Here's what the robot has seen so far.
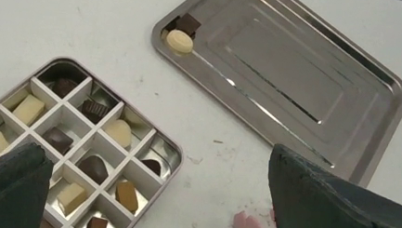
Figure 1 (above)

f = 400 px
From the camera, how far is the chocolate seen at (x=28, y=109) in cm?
40.2

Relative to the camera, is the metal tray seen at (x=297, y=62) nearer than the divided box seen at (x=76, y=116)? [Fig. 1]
No.

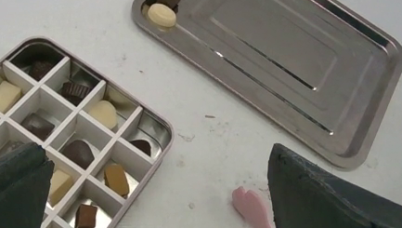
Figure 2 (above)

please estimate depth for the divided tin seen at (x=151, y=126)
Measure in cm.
39.7

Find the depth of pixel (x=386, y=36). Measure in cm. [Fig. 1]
70.9

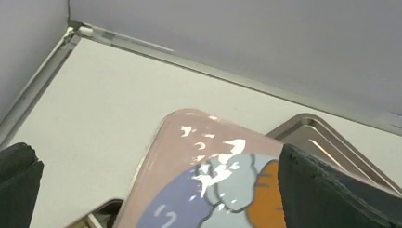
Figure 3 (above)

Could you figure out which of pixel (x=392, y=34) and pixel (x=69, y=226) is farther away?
pixel (x=392, y=34)

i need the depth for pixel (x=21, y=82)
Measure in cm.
67.7

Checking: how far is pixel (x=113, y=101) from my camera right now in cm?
66.2

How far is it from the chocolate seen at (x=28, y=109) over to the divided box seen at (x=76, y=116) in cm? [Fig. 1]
5.2

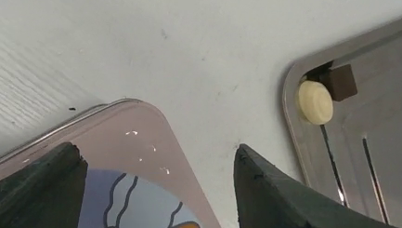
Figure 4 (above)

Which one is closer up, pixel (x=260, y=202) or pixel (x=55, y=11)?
pixel (x=260, y=202)

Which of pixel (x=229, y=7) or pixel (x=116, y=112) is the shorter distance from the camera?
pixel (x=116, y=112)

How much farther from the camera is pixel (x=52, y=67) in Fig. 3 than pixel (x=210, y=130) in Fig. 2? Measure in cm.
24.7

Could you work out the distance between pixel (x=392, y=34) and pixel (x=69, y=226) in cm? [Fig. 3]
54.7

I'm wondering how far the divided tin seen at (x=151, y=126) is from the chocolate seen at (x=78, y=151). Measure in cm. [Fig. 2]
7.5

